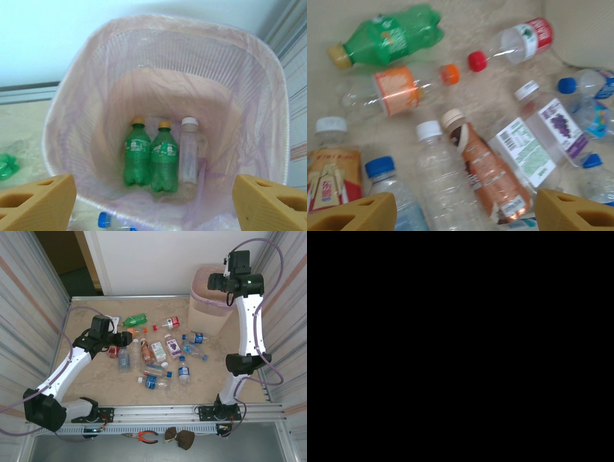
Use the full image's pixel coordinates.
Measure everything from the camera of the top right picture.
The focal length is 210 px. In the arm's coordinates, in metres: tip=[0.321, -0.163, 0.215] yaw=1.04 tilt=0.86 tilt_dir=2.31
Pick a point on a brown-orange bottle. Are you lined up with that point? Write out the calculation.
Brown-orange bottle: at (487, 173)
Spot straight below the gripper: (419, 199)
Gap right in the picture ~ 0.082 m
Gap up in the picture ~ 0.032 m
Picture right, in the arm's axes = (cos(yaw), sin(yaw)) = (cos(1.04), sin(1.04)) = (0.506, 0.862)
Picture up, in the arm's axes = (-sin(yaw), cos(yaw)) = (-0.862, 0.506)
Move = gap right * picture right + gap up * picture up = 0.082 * (0.506, 0.862) + 0.032 * (-0.862, 0.506) = (0.014, 0.087) m
Target = tip + move = (0.321, -0.163) + (0.014, 0.087) = (0.335, -0.076) m
Length of the move = sqrt(0.014**2 + 0.087**2) = 0.088 m
Lined up (within 0.02 m)? 0.088 >= 0.02, so no
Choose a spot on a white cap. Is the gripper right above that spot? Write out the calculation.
White cap: at (429, 130)
Spot straight below the gripper: (419, 199)
Gap right in the picture ~ 0.007 m
Gap up in the picture ~ 0.082 m
Picture right, in the arm's axes = (cos(yaw), sin(yaw)) = (cos(1.04), sin(1.04)) = (0.506, 0.862)
Picture up, in the arm's axes = (-sin(yaw), cos(yaw)) = (-0.862, 0.506)
Move = gap right * picture right + gap up * picture up = 0.007 * (0.506, 0.862) + 0.082 * (-0.862, 0.506) = (-0.067, 0.048) m
Target = tip + move = (0.321, -0.163) + (-0.067, 0.048) = (0.254, -0.115) m
Length of the move = sqrt((-0.067)**2 + 0.048**2) = 0.082 m
Lined up (within 0.02 m)? 0.082 >= 0.02, so no
